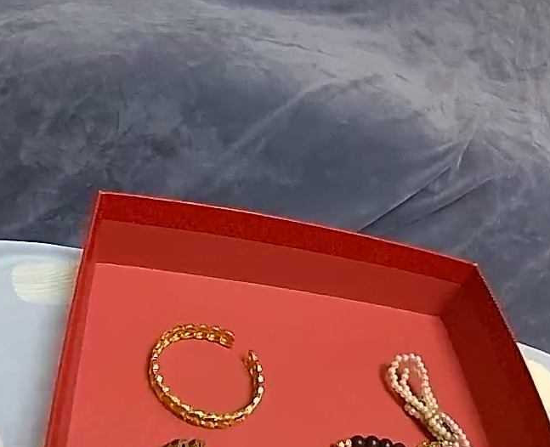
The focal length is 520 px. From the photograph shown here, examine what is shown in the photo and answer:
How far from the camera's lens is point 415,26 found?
3.424 ft

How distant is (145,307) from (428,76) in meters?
0.806

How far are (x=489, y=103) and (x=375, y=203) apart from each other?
0.386 meters

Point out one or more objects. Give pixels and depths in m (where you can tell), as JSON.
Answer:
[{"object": "pearl bracelet", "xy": [429, 405]}, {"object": "red tray", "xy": [509, 438], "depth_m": 0.259}, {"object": "gold open bangle", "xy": [204, 377]}, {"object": "blue-grey throw", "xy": [140, 48], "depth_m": 0.656}]

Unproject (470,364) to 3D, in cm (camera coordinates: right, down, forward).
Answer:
(12.7, 8.0, 31.2)

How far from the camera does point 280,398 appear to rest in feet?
0.833

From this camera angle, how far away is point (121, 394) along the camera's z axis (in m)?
0.225

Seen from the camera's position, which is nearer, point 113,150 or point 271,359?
point 271,359

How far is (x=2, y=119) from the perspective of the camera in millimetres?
621

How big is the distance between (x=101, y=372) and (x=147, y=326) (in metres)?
0.039

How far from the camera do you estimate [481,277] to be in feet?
1.054

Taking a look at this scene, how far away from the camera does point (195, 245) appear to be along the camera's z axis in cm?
29.5

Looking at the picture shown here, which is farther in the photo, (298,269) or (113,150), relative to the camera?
(113,150)

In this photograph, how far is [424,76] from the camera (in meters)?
0.910

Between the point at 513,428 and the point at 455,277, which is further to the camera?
the point at 455,277

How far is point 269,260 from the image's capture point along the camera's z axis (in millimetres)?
308

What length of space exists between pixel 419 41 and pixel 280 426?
38.02 inches

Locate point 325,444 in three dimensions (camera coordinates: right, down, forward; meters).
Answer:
(0.028, 0.105, 0.241)
